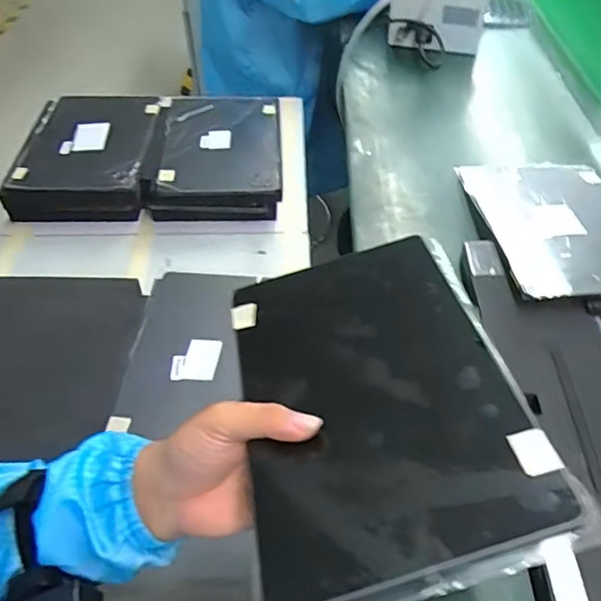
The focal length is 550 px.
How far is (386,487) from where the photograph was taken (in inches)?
12.16

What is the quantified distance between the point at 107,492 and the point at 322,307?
0.191 m

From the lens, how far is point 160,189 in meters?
0.744

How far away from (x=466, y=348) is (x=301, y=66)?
1006 millimetres

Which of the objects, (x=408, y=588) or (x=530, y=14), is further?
(x=530, y=14)

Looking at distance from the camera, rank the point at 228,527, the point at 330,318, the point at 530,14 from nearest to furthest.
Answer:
1. the point at 228,527
2. the point at 330,318
3. the point at 530,14

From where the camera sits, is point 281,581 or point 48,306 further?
point 48,306

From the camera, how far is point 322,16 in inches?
38.56

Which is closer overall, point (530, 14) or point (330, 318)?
point (330, 318)

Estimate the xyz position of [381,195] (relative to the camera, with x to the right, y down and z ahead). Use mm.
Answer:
(98, -127, 652)

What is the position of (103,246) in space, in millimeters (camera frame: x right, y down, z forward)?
(-267, -74, 762)

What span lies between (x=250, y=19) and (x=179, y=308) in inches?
27.16

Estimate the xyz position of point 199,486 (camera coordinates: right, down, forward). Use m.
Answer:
(-0.063, 0.116, 0.358)

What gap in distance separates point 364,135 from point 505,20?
1.500ft

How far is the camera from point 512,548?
270 millimetres

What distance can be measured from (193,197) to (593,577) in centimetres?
60.3

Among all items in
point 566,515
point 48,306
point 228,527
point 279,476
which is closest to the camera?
point 566,515

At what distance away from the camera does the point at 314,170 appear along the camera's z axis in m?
1.447

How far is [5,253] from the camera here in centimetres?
74.8

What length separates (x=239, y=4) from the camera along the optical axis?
101.2 cm

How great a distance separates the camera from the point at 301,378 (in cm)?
37.4

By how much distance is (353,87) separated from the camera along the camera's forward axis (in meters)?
0.849

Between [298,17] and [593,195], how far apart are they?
2.266 feet
